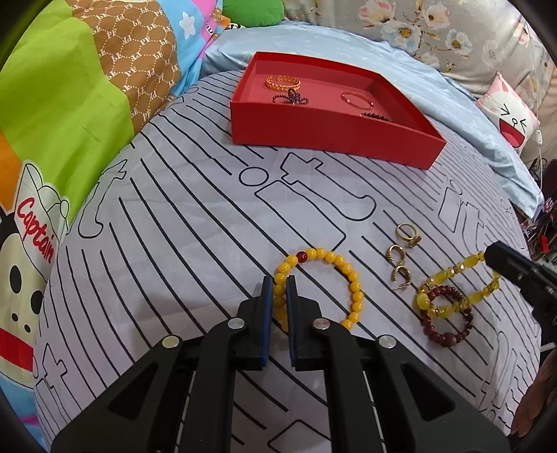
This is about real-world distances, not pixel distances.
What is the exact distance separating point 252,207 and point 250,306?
8.8 cm

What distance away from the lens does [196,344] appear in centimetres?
7.1

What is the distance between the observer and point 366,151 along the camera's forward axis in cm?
20.5

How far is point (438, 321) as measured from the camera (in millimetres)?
126

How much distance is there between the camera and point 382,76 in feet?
0.97

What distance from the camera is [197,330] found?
0.374 ft

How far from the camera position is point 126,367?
3.57 inches

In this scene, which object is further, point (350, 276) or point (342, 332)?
point (350, 276)

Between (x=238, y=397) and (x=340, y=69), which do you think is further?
(x=340, y=69)

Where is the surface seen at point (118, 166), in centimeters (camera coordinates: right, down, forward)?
(-17.0, -6.3, 17.5)

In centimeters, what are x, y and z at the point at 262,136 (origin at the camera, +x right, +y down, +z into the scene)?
(-1.5, -8.7, 19.4)

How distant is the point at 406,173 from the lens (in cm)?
20.8

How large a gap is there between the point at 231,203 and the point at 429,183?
0.736 ft

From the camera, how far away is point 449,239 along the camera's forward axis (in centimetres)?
16.7

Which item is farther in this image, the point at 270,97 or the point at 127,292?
the point at 270,97

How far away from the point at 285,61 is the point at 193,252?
362 millimetres

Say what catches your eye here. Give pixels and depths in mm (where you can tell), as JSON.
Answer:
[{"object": "striped bedsheet", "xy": [174, 244], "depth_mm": 141}, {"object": "red tray", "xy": [334, 134], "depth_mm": 190}, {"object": "dark red bead bracelet", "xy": [448, 324]}, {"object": "yellow bead bracelet", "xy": [347, 268]}]

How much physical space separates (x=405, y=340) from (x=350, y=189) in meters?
0.14
